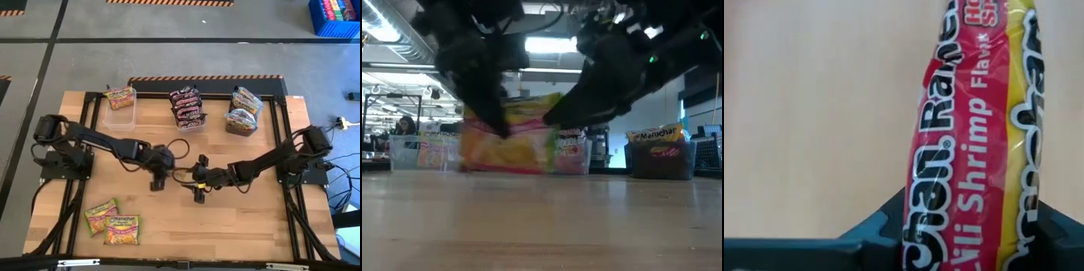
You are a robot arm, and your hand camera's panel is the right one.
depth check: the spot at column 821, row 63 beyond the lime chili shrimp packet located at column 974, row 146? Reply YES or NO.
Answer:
YES
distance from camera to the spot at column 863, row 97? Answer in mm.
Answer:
186 millimetres
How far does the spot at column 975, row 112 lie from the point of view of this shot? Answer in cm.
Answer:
6 centimetres
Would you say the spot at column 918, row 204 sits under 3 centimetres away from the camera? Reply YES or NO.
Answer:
NO
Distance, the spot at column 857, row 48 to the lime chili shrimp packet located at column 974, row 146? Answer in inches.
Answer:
6 inches
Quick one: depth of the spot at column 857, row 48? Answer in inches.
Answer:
8 inches
